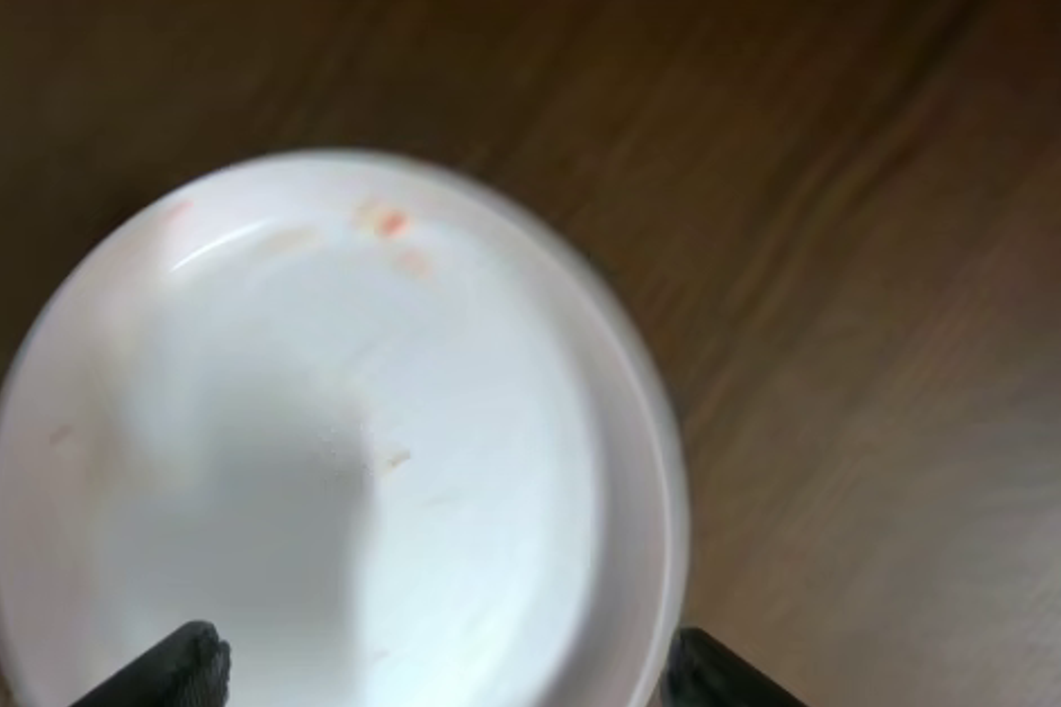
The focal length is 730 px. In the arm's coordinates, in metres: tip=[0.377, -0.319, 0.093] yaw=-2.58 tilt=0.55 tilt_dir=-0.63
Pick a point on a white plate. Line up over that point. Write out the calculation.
White plate: pixel (334, 444)
Spot straight below the gripper: (521, 559)
Gap right in the picture: about -0.051 m
Gap up in the picture: about 0.028 m
Picture right, in the arm's axes = (cos(yaw), sin(yaw)) = (cos(-2.58), sin(-2.58)) = (-0.846, -0.533)
Picture up, in the arm's axes = (-sin(yaw), cos(yaw)) = (0.533, -0.846)
Move = gap right * picture right + gap up * picture up = -0.051 * (-0.846, -0.533) + 0.028 * (0.533, -0.846) = (0.058, 0.003) m
Goal = tip + move = (0.377, -0.319) + (0.058, 0.003) = (0.435, -0.316) m
Length of the move = sqrt(0.058^2 + 0.003^2) = 0.058 m
Lined up before the move (within 0.02 m)? 0.058 >= 0.02, so no
